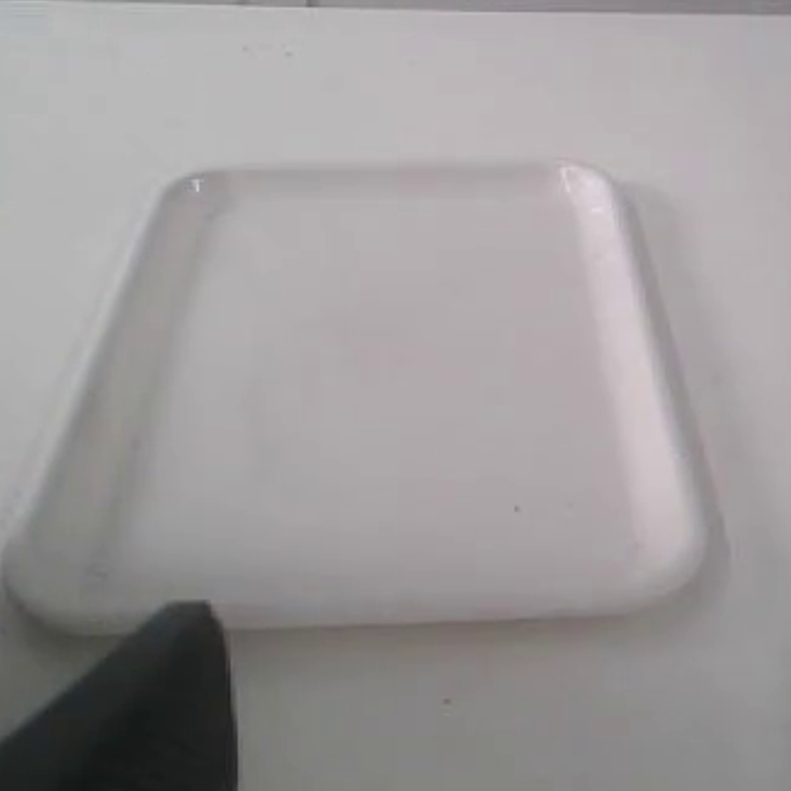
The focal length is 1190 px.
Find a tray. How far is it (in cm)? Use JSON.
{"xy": [374, 396], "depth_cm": 39.8}
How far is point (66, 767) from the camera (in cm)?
8.7
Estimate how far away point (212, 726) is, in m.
0.11
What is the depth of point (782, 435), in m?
0.38
